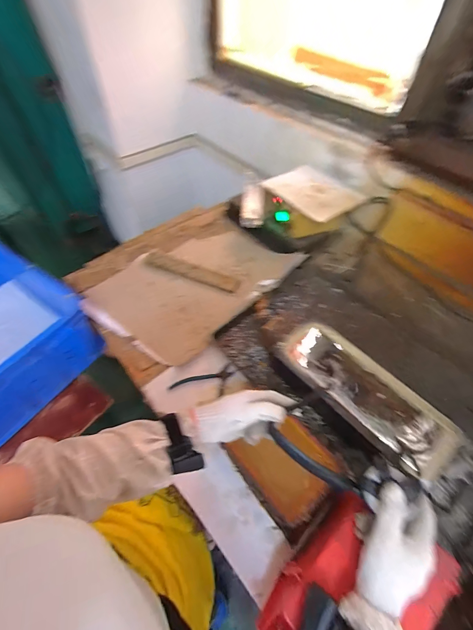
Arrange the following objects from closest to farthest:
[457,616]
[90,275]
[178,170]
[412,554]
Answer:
[412,554] < [457,616] < [90,275] < [178,170]

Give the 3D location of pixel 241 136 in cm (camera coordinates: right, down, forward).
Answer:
(2.4, -78.2, 130.9)

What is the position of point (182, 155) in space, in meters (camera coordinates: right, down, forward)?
(-0.266, -0.794, 1.483)

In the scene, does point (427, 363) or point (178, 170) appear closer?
point (427, 363)

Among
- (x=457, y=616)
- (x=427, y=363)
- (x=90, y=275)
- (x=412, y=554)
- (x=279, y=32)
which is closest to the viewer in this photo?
(x=412, y=554)

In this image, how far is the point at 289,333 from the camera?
0.66m

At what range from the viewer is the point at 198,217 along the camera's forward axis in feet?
3.51

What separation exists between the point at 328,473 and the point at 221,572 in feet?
3.09

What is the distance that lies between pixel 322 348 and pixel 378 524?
0.32 m

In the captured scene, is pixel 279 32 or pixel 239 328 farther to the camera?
pixel 279 32

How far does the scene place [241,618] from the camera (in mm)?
936

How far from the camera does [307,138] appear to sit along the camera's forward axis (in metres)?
1.09

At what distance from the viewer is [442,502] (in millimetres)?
459

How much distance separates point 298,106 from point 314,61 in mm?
132

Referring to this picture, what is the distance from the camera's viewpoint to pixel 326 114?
983 millimetres

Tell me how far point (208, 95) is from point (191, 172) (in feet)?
1.40

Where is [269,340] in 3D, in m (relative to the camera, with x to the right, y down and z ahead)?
(0.073, 0.058, 0.670)

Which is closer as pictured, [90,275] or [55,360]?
[55,360]

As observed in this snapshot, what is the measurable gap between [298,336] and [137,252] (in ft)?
2.00

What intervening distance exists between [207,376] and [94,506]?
347 mm

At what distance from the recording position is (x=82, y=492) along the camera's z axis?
1.163 feet

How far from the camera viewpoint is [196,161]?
153.3 centimetres

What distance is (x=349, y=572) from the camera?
1.250ft
